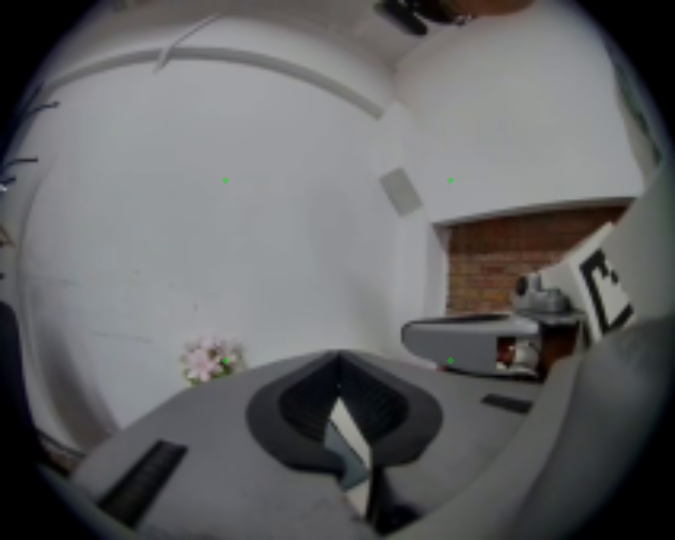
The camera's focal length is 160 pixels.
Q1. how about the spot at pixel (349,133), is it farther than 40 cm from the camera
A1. Yep.

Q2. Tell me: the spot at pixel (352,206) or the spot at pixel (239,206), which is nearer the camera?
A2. The spot at pixel (239,206).

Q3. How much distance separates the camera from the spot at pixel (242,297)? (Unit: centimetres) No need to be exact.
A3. 46 cm.

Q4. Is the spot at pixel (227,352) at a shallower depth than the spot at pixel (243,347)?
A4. Yep.

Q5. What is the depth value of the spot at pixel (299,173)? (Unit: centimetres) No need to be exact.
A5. 56 cm.

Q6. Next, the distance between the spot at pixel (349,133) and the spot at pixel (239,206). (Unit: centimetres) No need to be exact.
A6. 69 cm.

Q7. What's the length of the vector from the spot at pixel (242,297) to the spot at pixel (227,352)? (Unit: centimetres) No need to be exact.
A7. 18 cm.

